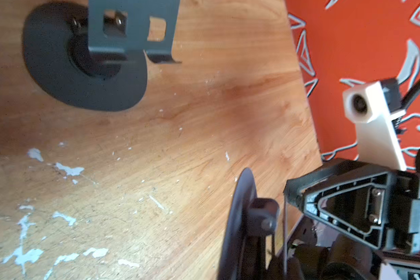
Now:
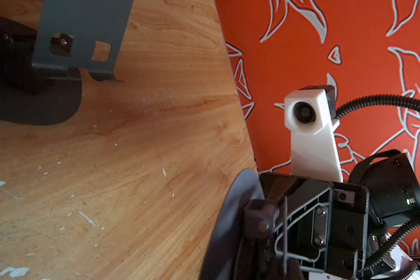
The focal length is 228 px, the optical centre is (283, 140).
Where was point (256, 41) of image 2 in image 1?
[321, 7]
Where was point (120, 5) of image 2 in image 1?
out of view
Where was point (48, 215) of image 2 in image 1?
[122, 199]
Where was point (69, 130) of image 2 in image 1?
[138, 115]
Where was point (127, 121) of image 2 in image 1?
[190, 104]
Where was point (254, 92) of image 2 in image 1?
[318, 66]
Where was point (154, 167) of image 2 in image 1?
[217, 151]
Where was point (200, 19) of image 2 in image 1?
out of view
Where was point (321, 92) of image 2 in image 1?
moved
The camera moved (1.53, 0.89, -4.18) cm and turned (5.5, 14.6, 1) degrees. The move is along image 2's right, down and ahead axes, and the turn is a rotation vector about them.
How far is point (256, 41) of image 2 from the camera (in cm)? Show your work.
Match in image 1: (321, 7)
Lens distortion: small, but non-square pixels can throw off triangulation
Depth ~ 62.6 cm
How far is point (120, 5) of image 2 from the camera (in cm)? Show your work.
Match in image 1: out of view, so can't triangulate
Depth ~ 18.2 cm
